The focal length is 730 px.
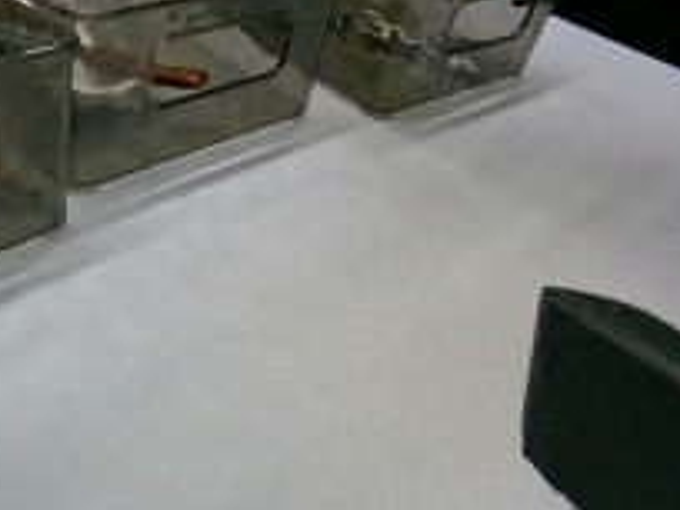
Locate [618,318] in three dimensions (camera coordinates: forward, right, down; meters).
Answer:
(0.094, 0.032, 0.008)

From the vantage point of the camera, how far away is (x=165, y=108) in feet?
0.976

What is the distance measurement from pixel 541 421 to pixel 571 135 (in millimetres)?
376

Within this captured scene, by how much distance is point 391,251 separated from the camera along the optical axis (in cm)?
31.6

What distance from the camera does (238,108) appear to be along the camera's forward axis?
338 mm

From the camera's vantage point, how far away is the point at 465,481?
232 mm

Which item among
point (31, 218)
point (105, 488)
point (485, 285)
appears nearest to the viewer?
point (105, 488)

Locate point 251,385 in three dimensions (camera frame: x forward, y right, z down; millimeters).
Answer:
(237, -30, 43)

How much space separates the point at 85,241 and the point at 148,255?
0.082ft

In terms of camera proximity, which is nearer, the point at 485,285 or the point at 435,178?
the point at 485,285

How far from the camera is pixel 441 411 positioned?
0.825ft

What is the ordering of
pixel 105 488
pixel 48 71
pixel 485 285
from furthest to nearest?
pixel 485 285
pixel 48 71
pixel 105 488

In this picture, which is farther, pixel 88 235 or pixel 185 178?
pixel 185 178

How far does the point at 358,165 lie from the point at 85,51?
156 mm

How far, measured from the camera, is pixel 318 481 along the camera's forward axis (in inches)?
8.48

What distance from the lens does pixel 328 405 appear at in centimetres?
23.9

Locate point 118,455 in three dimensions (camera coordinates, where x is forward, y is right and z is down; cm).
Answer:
(20.1, -6.4, 5.8)

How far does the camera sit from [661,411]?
0.083 metres

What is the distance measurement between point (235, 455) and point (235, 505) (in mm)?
17

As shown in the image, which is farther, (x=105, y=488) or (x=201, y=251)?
(x=201, y=251)

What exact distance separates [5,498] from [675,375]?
16.6cm

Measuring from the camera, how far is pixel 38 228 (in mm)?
257

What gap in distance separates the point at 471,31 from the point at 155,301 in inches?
10.04
